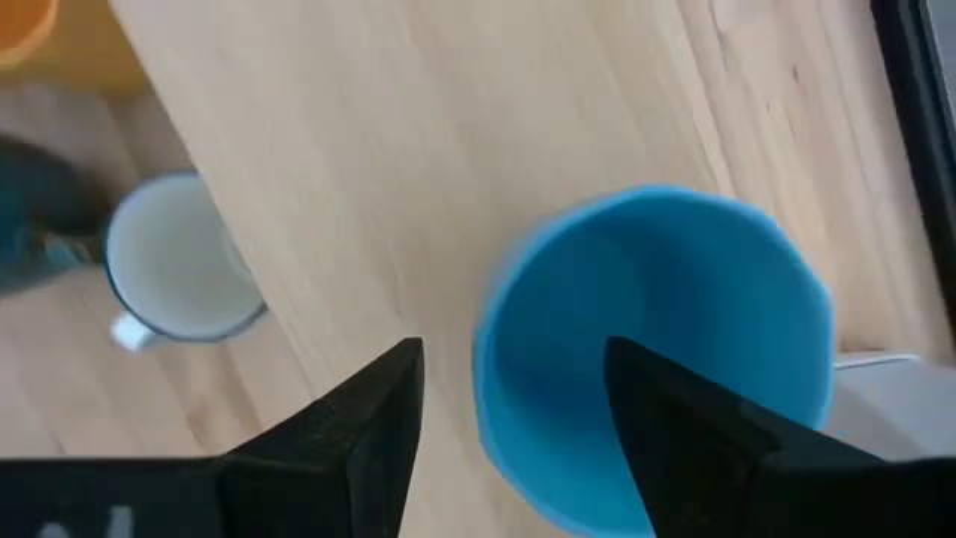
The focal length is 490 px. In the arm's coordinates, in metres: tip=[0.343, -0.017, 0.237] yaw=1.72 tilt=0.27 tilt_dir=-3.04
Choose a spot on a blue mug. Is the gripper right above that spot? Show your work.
Blue mug: at (583, 290)
Spot straight below the gripper: (496, 295)
Error right in the image ~ 0.033 m
Error up in the image ~ 0.004 m
Image right, in the arm's axes = (cos(yaw), sin(yaw)) = (cos(1.72), sin(1.72)) = (-0.149, 0.989)
Image up, in the arm's axes = (-sin(yaw), cos(yaw)) = (-0.989, -0.149)
Move = error right * image right + error up * image up = 0.033 * (-0.149, 0.989) + 0.004 * (-0.989, -0.149) = (-0.009, 0.032) m
Goal = tip + move = (0.343, -0.017) + (-0.009, 0.032) = (0.334, 0.015) m
Length of the move = sqrt((-0.009)**2 + 0.032**2) = 0.033 m
Lined up (within 0.02 m)? 0.033 >= 0.02, so no
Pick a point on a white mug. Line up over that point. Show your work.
White mug: at (181, 277)
Spot straight below the gripper: (496, 295)
Error right in the image ~ -0.156 m
Error up in the image ~ 0.004 m
Image right, in the arm's axes = (cos(yaw), sin(yaw)) = (cos(1.72), sin(1.72)) = (-0.149, 0.989)
Image up, in the arm's axes = (-sin(yaw), cos(yaw)) = (-0.989, -0.149)
Move = error right * image right + error up * image up = -0.156 * (-0.149, 0.989) + 0.004 * (-0.989, -0.149) = (0.019, -0.155) m
Goal = tip + move = (0.343, -0.017) + (0.019, -0.155) = (0.362, -0.172) m
Length of the move = sqrt(0.019**2 + (-0.155)**2) = 0.156 m
Lined up already (within 0.02 m)? 0.156 >= 0.02, so no
